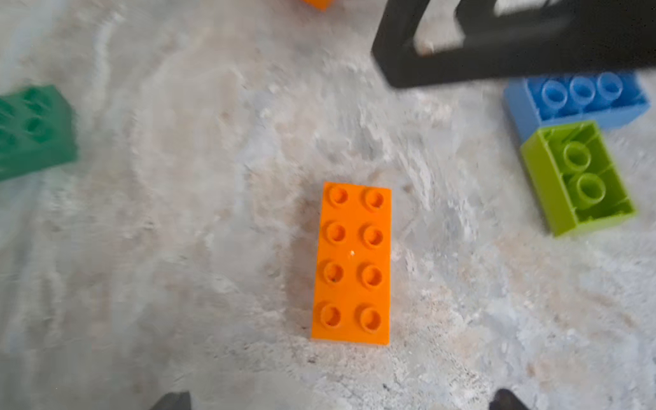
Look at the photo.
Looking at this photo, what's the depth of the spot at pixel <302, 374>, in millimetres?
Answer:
It's roughly 186 millimetres from the lens.
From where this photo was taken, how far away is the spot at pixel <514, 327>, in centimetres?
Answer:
Estimated at 20 centimetres.
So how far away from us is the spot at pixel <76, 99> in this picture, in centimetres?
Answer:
I'd say 22 centimetres.
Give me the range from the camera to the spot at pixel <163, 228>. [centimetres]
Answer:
20 centimetres.
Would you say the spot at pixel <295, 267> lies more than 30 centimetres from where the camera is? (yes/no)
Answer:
No.
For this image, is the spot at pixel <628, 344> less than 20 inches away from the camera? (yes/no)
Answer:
Yes.
